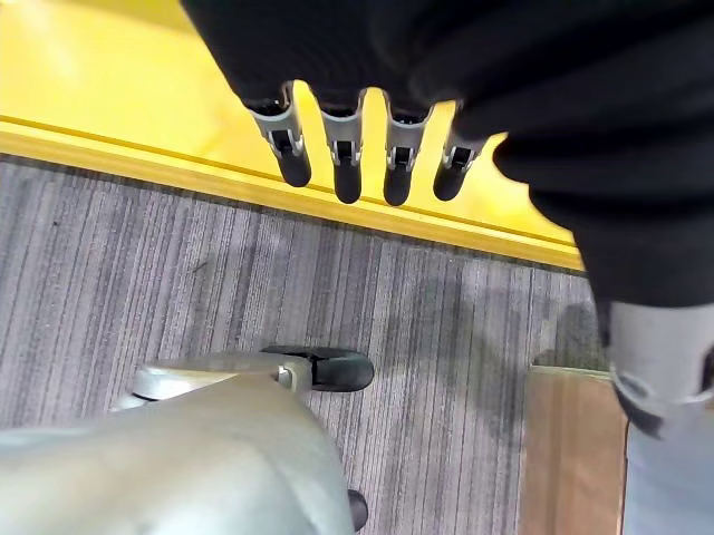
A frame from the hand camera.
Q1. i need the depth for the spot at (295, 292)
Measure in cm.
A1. 55.9 cm

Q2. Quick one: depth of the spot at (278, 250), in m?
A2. 0.564 m

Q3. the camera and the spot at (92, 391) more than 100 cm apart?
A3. no

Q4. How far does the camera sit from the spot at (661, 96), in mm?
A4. 61 mm

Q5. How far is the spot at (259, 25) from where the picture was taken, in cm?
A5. 6.5 cm

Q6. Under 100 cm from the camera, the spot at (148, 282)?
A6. yes

